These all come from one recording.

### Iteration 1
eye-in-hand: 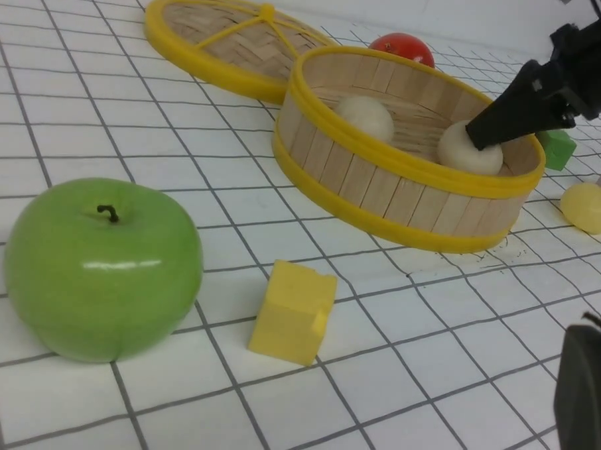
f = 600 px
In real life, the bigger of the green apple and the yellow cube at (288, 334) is the green apple.
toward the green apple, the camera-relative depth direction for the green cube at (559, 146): closer
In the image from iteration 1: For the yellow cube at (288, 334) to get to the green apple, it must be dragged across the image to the left.

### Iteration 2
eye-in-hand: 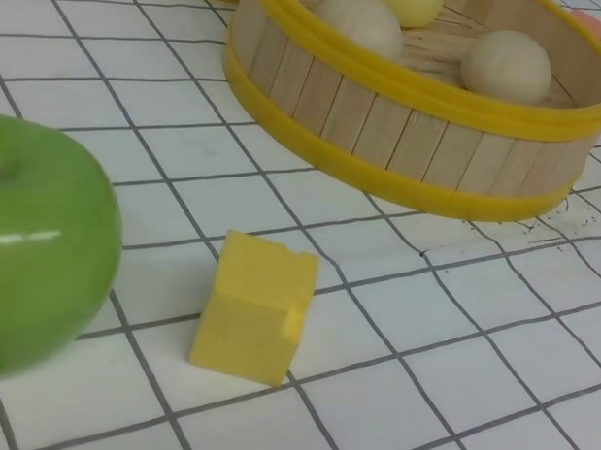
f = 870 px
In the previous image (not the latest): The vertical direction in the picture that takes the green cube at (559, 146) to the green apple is down.
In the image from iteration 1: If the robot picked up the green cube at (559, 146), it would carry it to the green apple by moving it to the left in the frame.
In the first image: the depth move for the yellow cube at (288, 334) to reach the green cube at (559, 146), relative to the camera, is farther
